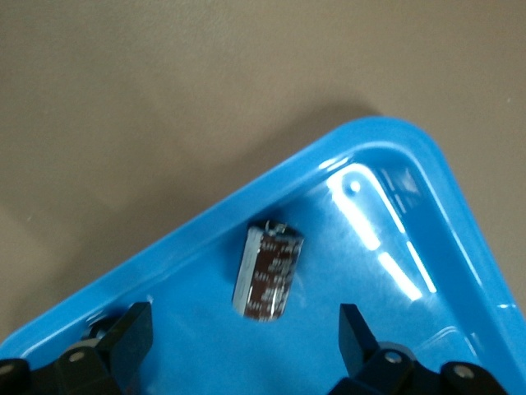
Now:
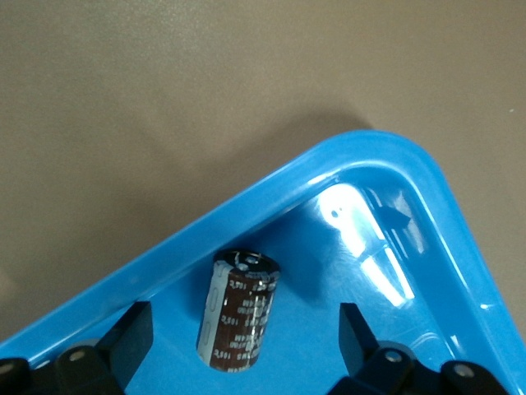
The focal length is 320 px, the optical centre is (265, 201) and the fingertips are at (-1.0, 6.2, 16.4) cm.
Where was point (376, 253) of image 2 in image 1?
[391, 235]
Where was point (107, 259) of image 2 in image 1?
[155, 229]
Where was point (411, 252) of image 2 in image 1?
[424, 238]
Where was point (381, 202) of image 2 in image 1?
[392, 181]
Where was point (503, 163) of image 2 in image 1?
[502, 148]
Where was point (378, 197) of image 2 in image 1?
[389, 176]
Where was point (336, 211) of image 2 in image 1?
[352, 189]
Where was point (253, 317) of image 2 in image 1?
[280, 274]
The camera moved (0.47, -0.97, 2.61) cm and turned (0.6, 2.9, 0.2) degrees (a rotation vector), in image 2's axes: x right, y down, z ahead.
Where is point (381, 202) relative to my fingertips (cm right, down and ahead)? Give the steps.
Match in image 1: (392, 181)
Lens distortion: small
Corrected for the turn = (392, 181) rotated by (-0.6, -2.9, -0.2) degrees = (373, 184)
Shift in y = 184 - 202 = -18 px
Pixels from centre = 184 - 201 = -17 px
Depth = (focal length × move down - pixels from centre × move ahead) / shift = (320 × (-0.97) - (-17) × 2.61) / (-18) = (-310.4 - (-44.37)) / (-18) = -266.03 / (-18) = 14.8 cm
Right of the camera = (x - centre x) × depth / focal length = (381 - 265) × 14.8 / 320 = 5.4 cm
Down from the camera = (y - centre y) × depth / focal length = (202 - 201) × 14.8 / 320 = 0.0 cm
From the fingertips = (right, down, depth) - fingertips = (5.4, 0.0, 14.8) - (-1.0, 6.2, 16.4) = (6.4, -6.2, -1.6) cm
Would closing now pinch that exact spot? no
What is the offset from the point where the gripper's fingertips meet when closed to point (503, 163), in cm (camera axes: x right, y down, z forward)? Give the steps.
Match in image 1: (502, 148)
Lens distortion: small
Corrected for the turn = (502, 148) rotated by (-0.6, -2.9, -0.2) degrees = (477, 152)
Shift in x = 477 - 503 = -26 px
Pixels from centre = 477 - 265 = 212 px
Depth = (focal length × move right - pixels from centre × move ahead) / shift = (320 × 0.47 - 212 × 2.61) / (-26) = (150.4 - 553.32) / (-26) = -402.92 / (-26) = 15.5 cm
Right of the camera ≈ 11.7 cm
Down from the camera ≈ -1.9 cm
From the fingertips = (right, down, depth) - fingertips = (11.7, -1.9, 15.5) - (-1.0, 6.2, 16.4) = (12.7, -8.1, -0.9) cm
Would closing now pinch that exact spot? no
